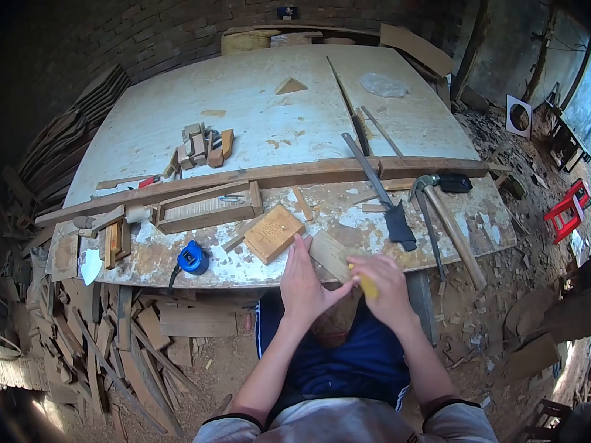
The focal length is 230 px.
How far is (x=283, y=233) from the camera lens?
1.449 ft

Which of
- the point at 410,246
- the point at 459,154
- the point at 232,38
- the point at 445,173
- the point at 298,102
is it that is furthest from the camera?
the point at 232,38

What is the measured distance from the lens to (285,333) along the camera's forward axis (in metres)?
0.39

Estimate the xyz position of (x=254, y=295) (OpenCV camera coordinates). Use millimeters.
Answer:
(-223, 402, 1184)

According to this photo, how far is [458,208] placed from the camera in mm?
485

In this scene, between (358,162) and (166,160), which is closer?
(358,162)

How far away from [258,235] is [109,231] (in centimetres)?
41.5

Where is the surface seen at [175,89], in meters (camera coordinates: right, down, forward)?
(-0.597, -0.650, 0.866)

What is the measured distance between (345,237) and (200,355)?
109.1 centimetres

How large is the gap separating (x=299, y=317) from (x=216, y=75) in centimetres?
107.9

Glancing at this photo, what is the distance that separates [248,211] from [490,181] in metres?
0.73

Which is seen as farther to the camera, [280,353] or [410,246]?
[410,246]

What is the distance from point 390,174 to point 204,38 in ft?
6.49

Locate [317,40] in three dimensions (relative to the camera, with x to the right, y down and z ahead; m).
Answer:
(0.169, -1.471, 1.413)

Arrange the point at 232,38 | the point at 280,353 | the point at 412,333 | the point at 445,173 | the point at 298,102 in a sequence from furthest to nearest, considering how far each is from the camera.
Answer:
the point at 232,38 → the point at 298,102 → the point at 445,173 → the point at 280,353 → the point at 412,333

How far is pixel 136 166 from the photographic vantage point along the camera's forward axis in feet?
2.05

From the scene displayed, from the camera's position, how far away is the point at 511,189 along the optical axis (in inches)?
51.71

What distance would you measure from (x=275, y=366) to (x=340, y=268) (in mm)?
236

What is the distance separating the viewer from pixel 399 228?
17.66 inches

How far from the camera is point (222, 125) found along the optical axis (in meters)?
0.67

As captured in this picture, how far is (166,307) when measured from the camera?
103.0 centimetres

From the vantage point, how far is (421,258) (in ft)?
1.43

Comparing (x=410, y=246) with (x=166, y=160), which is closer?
(x=410, y=246)
